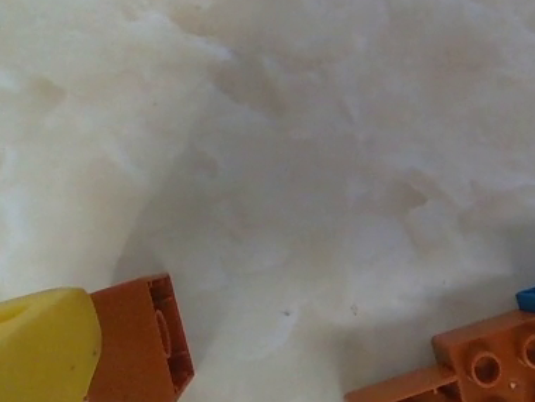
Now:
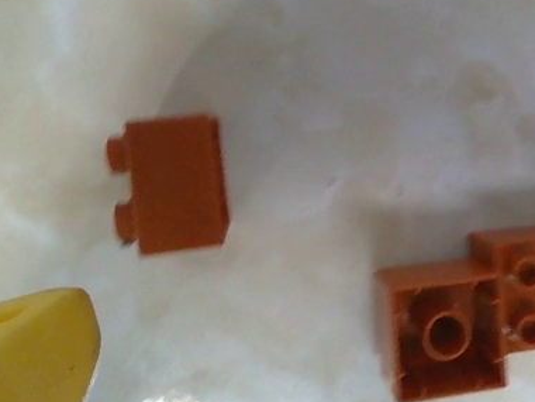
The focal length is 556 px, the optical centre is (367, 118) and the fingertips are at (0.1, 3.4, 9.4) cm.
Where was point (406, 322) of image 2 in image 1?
out of view
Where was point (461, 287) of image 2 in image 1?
[425, 396]
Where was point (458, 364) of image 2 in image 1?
out of view
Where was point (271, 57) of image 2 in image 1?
[210, 207]
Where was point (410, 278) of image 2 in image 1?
[374, 397]
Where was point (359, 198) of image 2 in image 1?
[317, 324]
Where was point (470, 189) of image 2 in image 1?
[424, 294]
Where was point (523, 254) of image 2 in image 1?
[478, 351]
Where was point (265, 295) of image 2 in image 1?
out of view
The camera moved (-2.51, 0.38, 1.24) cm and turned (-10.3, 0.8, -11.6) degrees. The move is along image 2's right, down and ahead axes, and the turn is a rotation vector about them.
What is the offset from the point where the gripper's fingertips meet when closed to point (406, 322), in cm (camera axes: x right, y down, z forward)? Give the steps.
Match in image 1: out of view, so can't triangulate
Depth by eye ≈ 15.2 cm
Right of the camera = (x − centre x) × depth ÷ focal length = (406 − 367) × 15.2 ÷ 556 = 1.1 cm
Down from the camera = (y − centre y) × depth ÷ focal length = (322 − 118) × 15.2 ÷ 556 = 5.6 cm
Offset = (right, down, depth) − fingertips = (1.1, 5.6, 15.2) − (0.1, 3.4, 9.4) = (1.0, 2.2, 5.8) cm
Between the fingers? no
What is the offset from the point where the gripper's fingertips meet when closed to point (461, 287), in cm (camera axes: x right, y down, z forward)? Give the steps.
Match in image 1: (425, 396)
Lens distortion: small
With the camera's turn undone = (425, 396) rotated by (10.3, -0.8, 11.6) degrees = (370, 285)
Parallax in x = 370 − 461 = -91 px
Pixels from centre = 370 − 367 = 3 px
Depth = (focal length × move right − pixels from centre × move ahead) ÷ parallax = (556 × (-2.51) − 3 × 1.24) ÷ (-91) = (-1395.56 − 3.72) ÷ (-91) = -1399.28 ÷ (-91) = 15.4 cm
Right of the camera = (x − centre x) × depth ÷ focal length = (461 − 367) × 15.4 ÷ 556 = 2.6 cm
Down from the camera = (y − centre y) × depth ÷ focal length = (287 − 118) × 15.4 ÷ 556 = 4.7 cm
Offset = (right, down, depth) − fingertips = (2.6, 4.7, 15.4) − (0.1, 3.4, 9.4) = (2.5, 1.3, 6.0) cm
Between the fingers? no
